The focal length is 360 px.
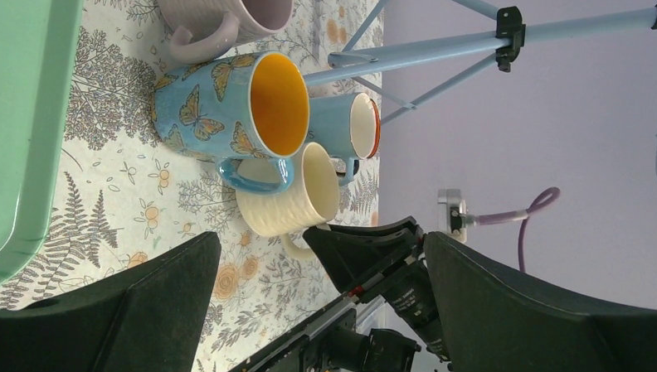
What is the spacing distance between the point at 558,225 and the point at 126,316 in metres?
0.82

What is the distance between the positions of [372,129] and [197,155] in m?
0.24

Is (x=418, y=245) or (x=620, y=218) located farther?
(x=620, y=218)

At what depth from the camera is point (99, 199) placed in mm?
276

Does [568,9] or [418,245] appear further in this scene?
[568,9]

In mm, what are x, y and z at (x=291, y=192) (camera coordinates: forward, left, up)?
(361, 37, -7)

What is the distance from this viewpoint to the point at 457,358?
11.2cm

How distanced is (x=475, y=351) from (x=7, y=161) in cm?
28.0

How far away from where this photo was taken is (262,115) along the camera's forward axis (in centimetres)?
33.2

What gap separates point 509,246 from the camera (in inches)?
30.02

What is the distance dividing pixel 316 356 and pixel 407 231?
1.094ft

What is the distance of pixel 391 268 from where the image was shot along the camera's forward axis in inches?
14.23

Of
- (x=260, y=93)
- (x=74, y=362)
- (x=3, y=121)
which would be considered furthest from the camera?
(x=260, y=93)

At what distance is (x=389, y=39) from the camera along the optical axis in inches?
33.36

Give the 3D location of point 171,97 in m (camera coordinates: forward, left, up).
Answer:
(0.291, 0.129, 0.073)

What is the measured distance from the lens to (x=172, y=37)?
0.31 m

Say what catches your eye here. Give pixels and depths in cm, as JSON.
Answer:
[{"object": "cream mug", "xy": [294, 194], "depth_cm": 36.1}]

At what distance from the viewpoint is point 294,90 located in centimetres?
32.1
